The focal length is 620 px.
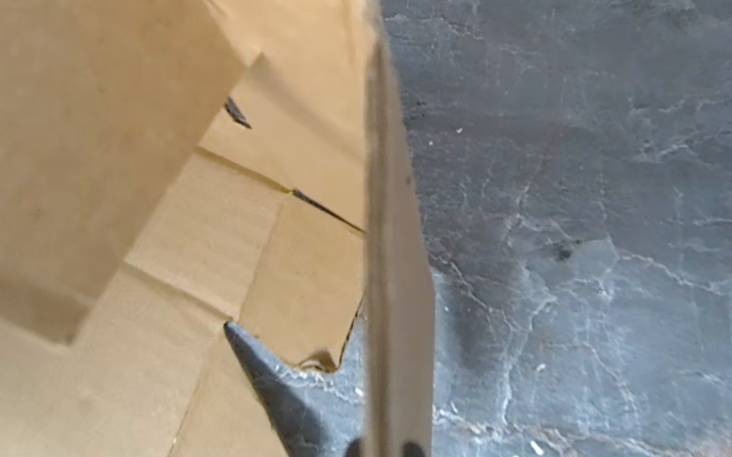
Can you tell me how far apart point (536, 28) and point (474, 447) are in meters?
0.127

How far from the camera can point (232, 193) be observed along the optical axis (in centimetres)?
22.0

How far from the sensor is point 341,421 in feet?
0.690

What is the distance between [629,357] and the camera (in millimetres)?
192

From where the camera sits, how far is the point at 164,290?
22.5cm

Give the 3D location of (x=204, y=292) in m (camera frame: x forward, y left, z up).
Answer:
(0.221, 0.055, -0.019)

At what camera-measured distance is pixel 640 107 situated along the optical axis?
0.191 metres

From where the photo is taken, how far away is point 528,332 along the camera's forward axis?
0.199 m

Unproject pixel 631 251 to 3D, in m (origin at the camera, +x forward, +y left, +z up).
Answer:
(0.192, -0.083, -0.006)

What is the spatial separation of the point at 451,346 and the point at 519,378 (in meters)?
0.023

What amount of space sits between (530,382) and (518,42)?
10.2cm

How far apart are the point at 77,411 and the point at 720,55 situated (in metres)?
0.244

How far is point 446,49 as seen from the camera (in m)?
0.205

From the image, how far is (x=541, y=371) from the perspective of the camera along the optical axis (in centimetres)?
19.8

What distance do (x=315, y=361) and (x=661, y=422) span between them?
107mm

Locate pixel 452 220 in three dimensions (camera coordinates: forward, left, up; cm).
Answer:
(20.4, -2.9, 0.3)

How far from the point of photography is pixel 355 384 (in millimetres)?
210

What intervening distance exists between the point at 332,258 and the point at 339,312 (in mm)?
16
